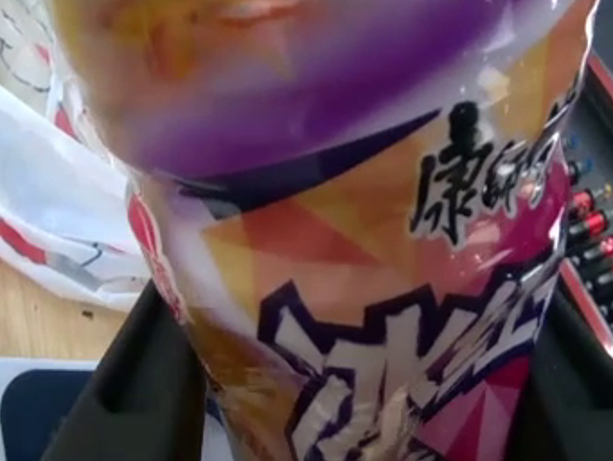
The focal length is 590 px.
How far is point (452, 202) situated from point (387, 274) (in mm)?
10

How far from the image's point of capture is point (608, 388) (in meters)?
0.082

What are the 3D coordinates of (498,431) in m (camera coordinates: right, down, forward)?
(0.028, 0.029, 0.084)

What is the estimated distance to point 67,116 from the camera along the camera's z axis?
1.058ft

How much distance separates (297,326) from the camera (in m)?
0.068

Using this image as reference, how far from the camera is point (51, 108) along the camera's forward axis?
31.2 centimetres

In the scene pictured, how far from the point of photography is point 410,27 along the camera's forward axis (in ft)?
0.170

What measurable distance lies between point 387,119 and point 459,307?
2.5 cm

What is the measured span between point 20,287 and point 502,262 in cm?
20.8

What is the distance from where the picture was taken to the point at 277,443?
0.081 metres

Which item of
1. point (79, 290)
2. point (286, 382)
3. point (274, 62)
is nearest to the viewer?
point (274, 62)

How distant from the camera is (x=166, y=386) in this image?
0.273 feet

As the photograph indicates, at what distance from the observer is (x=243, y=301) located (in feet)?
0.222

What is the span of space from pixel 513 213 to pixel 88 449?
58 mm

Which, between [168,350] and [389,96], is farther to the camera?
[168,350]

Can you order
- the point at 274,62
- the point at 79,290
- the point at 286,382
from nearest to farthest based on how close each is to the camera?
the point at 274,62
the point at 286,382
the point at 79,290

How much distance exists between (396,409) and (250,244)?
3.1cm

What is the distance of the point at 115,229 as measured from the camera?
0.250 metres

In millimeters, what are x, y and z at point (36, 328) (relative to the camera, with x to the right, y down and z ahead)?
(-103, 38, 223)

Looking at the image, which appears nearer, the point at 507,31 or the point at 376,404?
the point at 507,31

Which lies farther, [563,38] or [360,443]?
[360,443]

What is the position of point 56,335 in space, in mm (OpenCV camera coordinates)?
(-99, 42, 230)
